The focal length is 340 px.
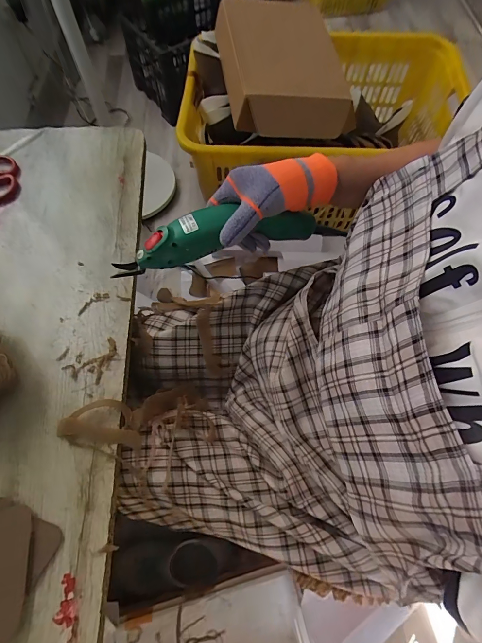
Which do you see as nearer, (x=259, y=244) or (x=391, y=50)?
(x=259, y=244)

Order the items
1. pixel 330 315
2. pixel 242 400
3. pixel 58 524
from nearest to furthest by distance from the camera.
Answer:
pixel 330 315 < pixel 58 524 < pixel 242 400

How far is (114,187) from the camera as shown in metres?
0.56

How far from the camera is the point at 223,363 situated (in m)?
0.48

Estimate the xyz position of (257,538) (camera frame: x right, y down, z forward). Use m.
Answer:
(0.018, 0.230, 0.366)

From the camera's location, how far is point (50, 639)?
31.3 centimetres

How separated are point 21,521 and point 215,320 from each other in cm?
30.0

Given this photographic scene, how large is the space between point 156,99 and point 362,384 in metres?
1.62

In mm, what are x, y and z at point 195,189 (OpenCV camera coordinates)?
(-174, -506, 1322)

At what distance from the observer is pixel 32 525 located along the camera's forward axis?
34.9cm

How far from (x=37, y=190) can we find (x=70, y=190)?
0.05 m

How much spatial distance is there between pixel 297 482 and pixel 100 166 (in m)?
0.57

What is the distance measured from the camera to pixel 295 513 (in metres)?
0.37

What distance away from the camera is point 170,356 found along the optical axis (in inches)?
18.41

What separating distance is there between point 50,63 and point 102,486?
174.2cm

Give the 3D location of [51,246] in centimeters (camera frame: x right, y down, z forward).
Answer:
(-28.1, -11.1, 51.1)

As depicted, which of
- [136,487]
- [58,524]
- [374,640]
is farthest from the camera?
[374,640]

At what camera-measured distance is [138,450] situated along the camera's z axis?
0.40 metres

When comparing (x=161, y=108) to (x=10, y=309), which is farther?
(x=161, y=108)

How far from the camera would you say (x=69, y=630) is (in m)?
0.32

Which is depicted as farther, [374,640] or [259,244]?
[374,640]

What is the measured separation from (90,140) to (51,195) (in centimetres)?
13.2

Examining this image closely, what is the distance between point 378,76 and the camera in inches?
43.87
